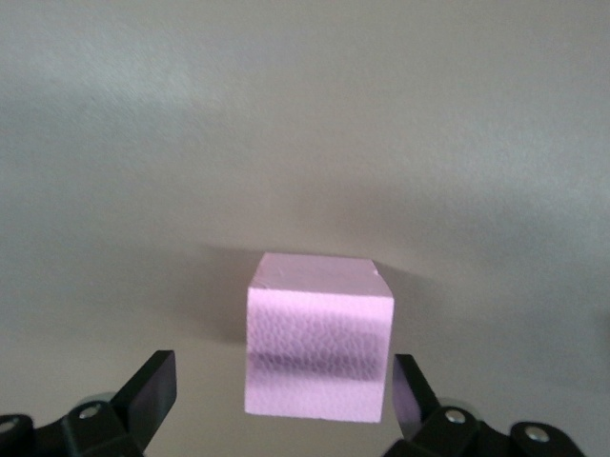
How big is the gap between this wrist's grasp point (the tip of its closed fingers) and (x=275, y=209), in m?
0.085

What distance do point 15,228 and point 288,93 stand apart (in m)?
0.173

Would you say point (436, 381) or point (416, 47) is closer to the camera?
point (416, 47)

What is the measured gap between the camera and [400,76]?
18.8 centimetres

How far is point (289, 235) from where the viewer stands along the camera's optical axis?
0.206 m

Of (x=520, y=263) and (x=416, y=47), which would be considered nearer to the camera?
(x=416, y=47)

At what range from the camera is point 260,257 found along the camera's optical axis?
0.209m

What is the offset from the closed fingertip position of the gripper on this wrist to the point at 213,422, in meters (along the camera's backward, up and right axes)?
(-0.067, -0.057, -0.049)

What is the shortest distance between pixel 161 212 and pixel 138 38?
0.090 metres

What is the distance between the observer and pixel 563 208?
7.86 inches

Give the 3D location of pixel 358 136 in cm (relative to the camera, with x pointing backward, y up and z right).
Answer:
(-19.5, 5.1, 2.7)

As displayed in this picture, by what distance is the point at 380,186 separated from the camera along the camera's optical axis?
20.0cm

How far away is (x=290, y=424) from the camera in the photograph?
0.755 ft

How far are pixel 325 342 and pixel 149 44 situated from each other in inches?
6.74

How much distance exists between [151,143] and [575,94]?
8.79 inches

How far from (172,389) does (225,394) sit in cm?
8.6

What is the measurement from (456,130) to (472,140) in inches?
0.40

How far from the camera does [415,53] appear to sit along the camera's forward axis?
0.186 m

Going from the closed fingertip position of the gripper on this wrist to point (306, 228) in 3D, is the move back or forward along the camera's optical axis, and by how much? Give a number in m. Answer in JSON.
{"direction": "forward", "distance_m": 0.041}

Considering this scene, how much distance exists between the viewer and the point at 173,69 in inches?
7.49

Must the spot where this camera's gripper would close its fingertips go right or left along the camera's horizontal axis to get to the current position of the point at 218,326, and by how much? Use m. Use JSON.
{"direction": "left", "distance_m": 0.042}

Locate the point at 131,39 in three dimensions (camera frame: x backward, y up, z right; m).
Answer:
(-0.188, 0.099, -0.091)

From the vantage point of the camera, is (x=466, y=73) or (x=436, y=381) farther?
(x=436, y=381)

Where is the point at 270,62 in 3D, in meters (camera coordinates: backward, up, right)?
(-0.188, 0.087, -0.019)

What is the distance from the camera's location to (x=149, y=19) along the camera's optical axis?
7.31 inches
